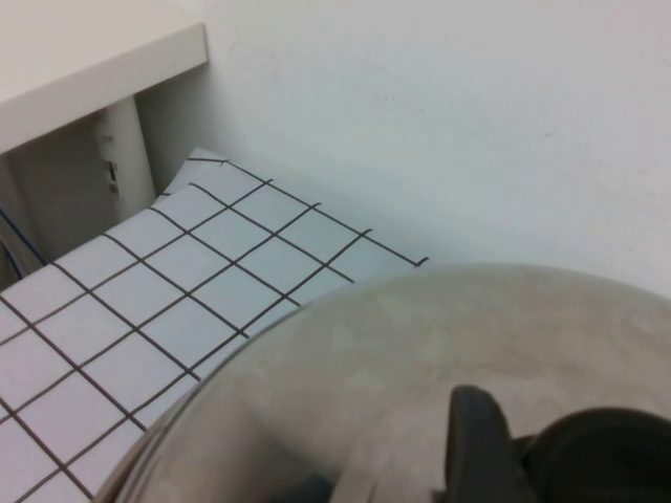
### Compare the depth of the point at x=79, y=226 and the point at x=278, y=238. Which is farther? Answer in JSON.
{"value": "point at x=79, y=226"}

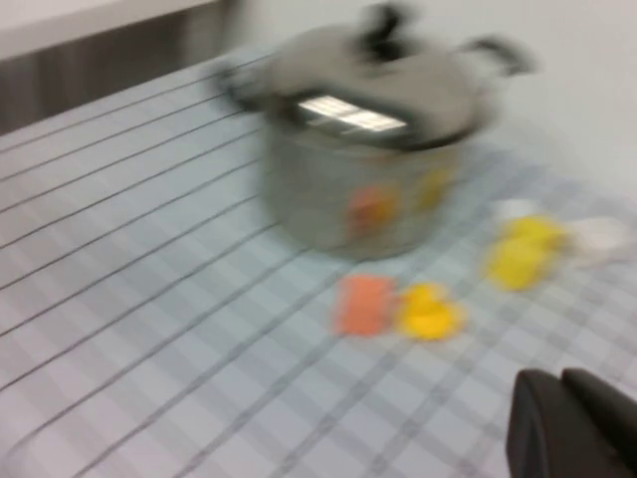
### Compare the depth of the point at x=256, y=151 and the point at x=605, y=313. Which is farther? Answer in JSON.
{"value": "point at x=256, y=151"}

